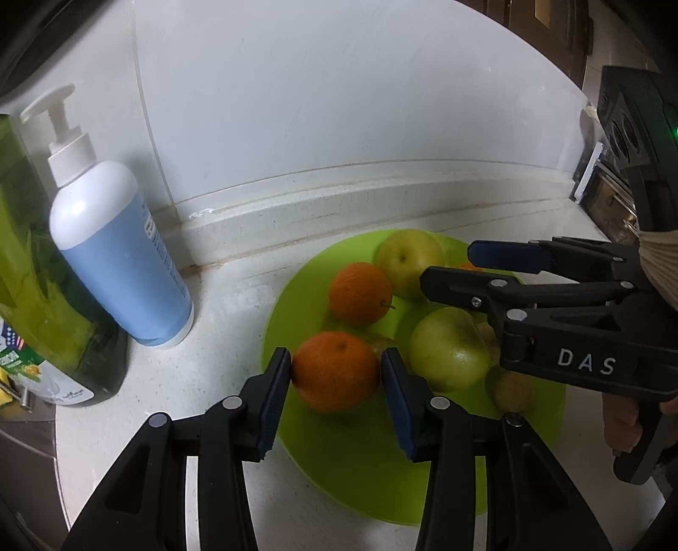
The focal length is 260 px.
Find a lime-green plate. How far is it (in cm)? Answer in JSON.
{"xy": [349, 452], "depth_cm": 11.7}
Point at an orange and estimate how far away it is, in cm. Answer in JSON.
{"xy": [335, 368], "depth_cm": 10.0}
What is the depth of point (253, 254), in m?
0.23
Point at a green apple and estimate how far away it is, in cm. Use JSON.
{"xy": [448, 351], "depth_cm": 12.2}
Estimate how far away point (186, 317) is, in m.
0.16
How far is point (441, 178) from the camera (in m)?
0.25
